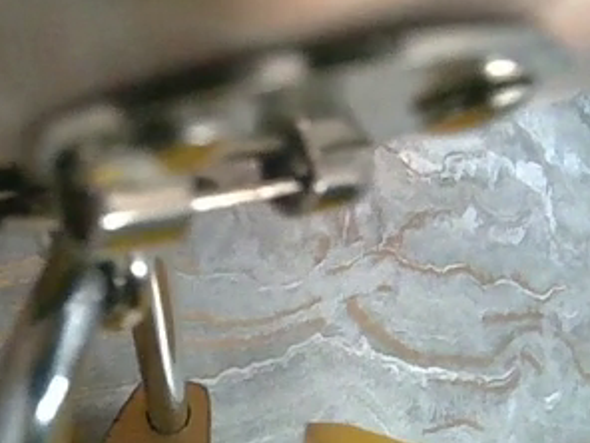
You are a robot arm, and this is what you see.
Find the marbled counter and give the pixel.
(x=487, y=292)
